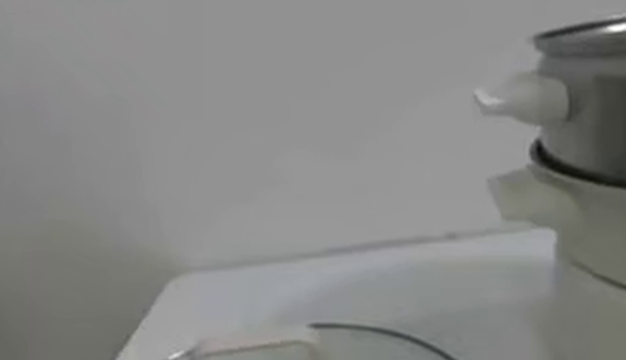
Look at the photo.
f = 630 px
Give me the direct distance from the spot at pixel (184, 180) to the spot at pixel (496, 6). Answer in millimetres. A rough figure will do.
380 millimeters
Any idea how far the spot at pixel (277, 88) is from the spot at pixel (448, 209)? Answer in millimetres. A rough figure will do.
233 millimeters
Tell me how far into the scene the spot at pixel (496, 6) sits, measured from the camera. Answer in millimetres. A rough figure will do.
658 millimeters
